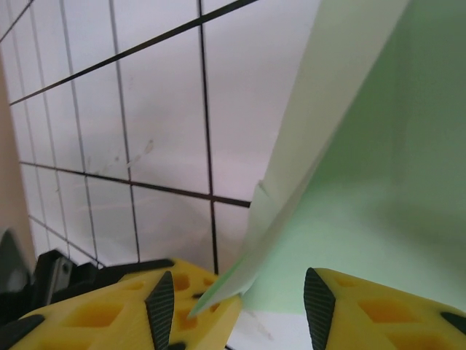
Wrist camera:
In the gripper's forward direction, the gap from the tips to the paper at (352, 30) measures 5 centimetres.
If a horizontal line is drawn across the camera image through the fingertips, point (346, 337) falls below it.
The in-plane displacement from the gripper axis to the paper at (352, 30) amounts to 4 centimetres right and 7 centimetres up.
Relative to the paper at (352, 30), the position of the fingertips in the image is lower.
